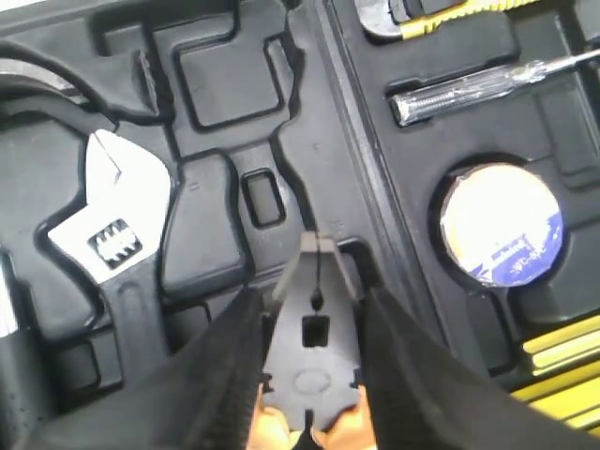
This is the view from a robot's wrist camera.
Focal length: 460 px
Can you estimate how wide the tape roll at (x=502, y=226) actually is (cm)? 5 centimeters.
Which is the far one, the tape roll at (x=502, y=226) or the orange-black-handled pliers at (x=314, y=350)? The tape roll.
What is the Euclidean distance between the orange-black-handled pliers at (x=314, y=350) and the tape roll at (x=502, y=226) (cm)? 12 centimeters.
